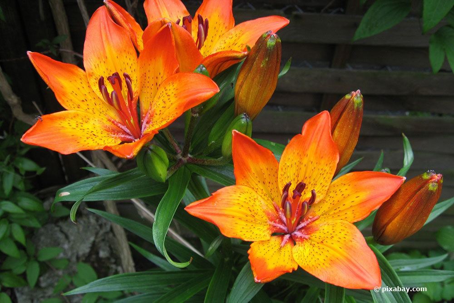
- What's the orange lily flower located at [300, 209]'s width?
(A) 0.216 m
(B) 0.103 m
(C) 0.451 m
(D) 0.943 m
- B
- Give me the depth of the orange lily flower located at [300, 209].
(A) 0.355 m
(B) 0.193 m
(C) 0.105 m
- A
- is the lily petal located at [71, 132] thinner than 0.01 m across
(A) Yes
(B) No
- B
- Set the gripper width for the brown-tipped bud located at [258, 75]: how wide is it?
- 0.022 m
